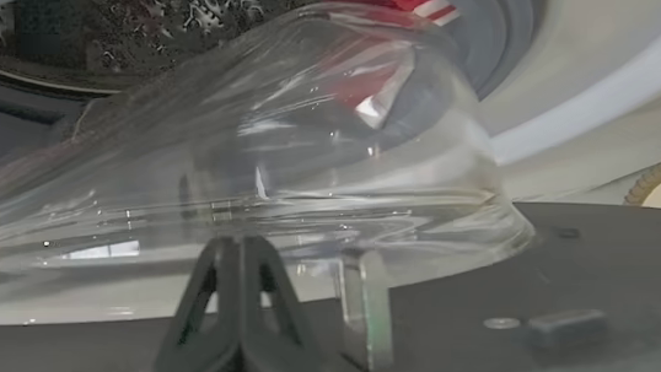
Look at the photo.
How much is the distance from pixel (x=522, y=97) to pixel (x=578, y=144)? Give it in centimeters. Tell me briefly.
I'd say 6.5 centimetres.

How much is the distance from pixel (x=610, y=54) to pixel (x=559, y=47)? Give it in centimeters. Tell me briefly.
I'd say 2.3 centimetres.

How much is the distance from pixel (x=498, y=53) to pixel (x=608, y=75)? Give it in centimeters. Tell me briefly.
I'd say 6.4 centimetres.

